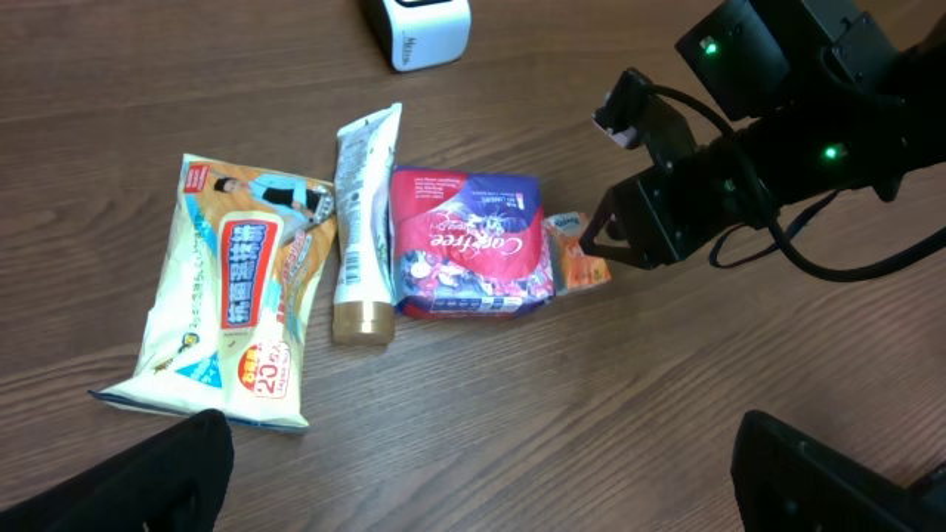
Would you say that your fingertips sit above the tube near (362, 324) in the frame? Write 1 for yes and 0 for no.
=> 0
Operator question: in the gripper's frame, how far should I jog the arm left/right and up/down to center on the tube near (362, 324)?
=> left by 82 mm, down by 122 mm
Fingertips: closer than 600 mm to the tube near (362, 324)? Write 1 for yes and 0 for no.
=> 1
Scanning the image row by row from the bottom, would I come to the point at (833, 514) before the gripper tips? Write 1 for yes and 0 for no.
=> 1
